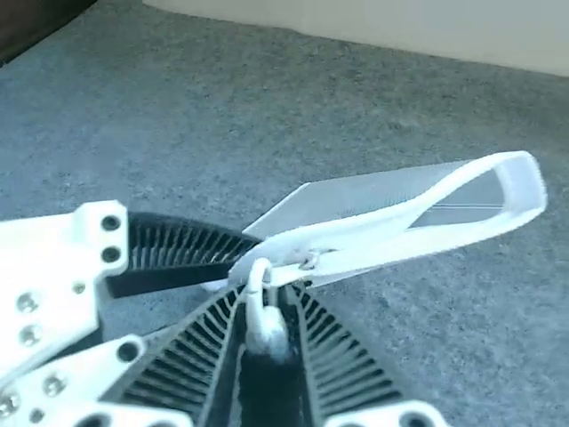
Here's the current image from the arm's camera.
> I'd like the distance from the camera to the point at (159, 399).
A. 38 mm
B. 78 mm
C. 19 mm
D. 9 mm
B
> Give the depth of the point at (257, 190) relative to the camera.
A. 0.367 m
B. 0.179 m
A
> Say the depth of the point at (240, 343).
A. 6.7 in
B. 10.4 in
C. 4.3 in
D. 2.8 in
C
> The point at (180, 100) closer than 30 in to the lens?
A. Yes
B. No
A
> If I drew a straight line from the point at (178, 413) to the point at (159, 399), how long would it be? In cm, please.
0.5 cm
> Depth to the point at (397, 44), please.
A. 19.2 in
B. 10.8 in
A
